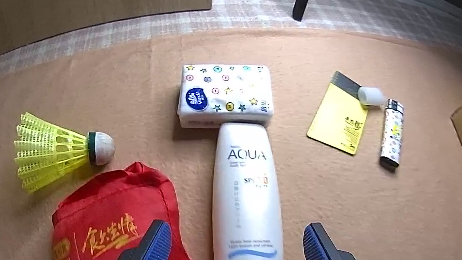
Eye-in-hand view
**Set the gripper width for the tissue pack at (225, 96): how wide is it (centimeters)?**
Maybe 8.9 cm.

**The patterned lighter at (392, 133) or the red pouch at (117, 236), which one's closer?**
I'd say the red pouch.

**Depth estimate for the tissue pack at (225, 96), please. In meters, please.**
0.245 m, roughly.

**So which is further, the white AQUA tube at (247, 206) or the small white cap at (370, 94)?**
Looks like the small white cap.

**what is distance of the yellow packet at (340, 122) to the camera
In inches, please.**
I'd estimate 10.7 in.

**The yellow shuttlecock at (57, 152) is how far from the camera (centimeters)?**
The yellow shuttlecock at (57, 152) sits about 18.7 cm away.

